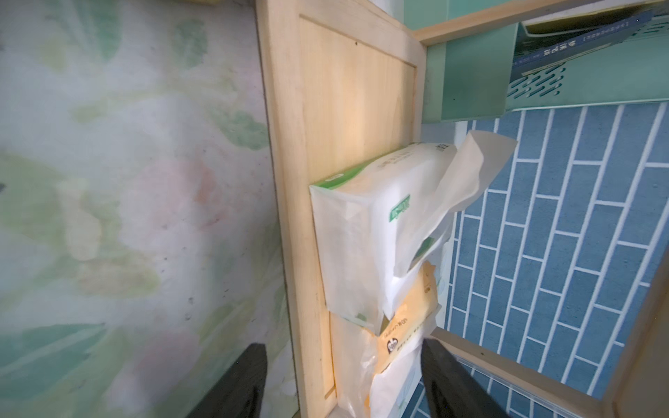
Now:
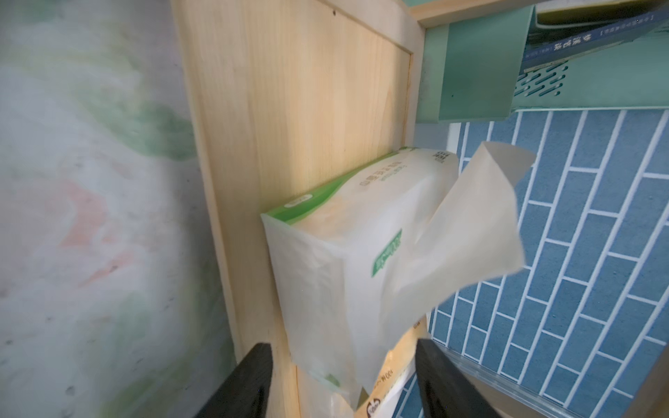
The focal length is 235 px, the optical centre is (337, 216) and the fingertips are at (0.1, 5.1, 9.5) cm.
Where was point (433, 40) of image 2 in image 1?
[433, 55]
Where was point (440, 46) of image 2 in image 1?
[440, 60]
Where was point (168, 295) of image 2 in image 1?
[244, 246]
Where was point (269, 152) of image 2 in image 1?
[313, 144]
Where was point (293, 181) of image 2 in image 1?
[329, 165]
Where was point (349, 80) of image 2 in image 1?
[367, 91]
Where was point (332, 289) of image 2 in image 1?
[362, 232]
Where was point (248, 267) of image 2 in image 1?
[299, 225]
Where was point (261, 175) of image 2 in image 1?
[309, 158]
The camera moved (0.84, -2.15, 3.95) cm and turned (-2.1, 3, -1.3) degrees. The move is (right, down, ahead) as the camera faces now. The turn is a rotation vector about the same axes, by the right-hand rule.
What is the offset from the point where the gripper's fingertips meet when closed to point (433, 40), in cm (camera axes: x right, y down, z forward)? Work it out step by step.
Match in image 1: (433, 55)
Lens distortion: small
Without the rotation = (433, 55) rotated by (2.1, -3, 1.3) degrees = (425, 48)
Parallax in x = 425 - 433 = -8 px, too small to triangulate
Depth by eye ≈ 19.2 cm
Right of the camera ≈ 7.8 cm
Down from the camera ≈ -13.4 cm
From the fingertips = (right, down, depth) - fingertips = (7.8, -13.4, 19.2) - (0.1, 5.1, 9.5) = (7.7, -18.5, 9.7) cm
Between the fingers? no
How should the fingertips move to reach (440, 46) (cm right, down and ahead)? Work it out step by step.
Match in image 1: (440, 60)
Lens distortion: small
Without the rotation = (440, 60) rotated by (2.1, -3, 1.3) degrees = (432, 53)
Parallax in x = 432 - 440 = -8 px, too small to triangulate
Depth by eye ≈ 19.1 cm
Right of the camera ≈ 8.4 cm
Down from the camera ≈ -12.9 cm
From the fingertips = (right, down, depth) - fingertips = (8.4, -12.9, 19.1) - (0.1, 5.1, 9.5) = (8.3, -18.0, 9.6) cm
Between the fingers? no
